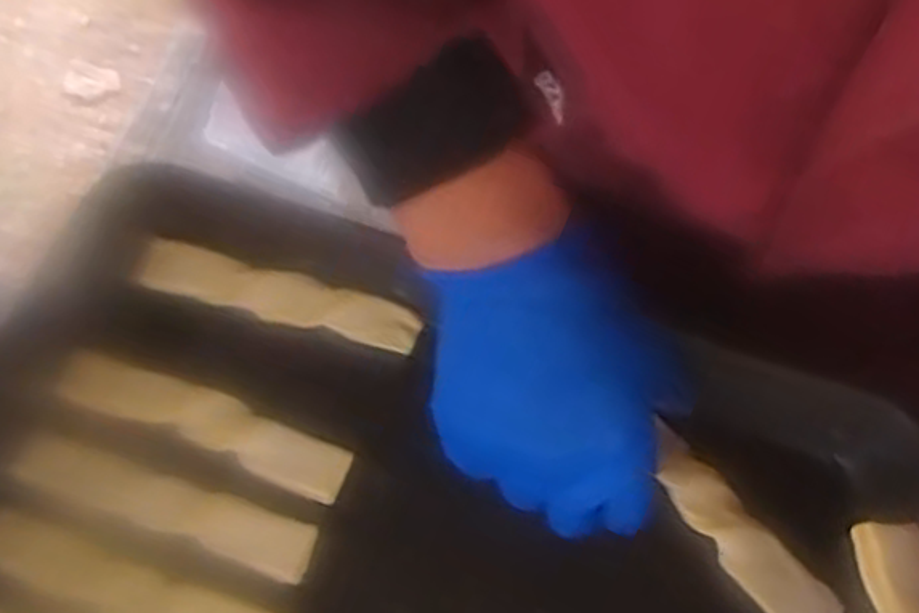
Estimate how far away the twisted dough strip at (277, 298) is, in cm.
52.1
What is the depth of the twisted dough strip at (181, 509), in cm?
47.4
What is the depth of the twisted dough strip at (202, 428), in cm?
48.8
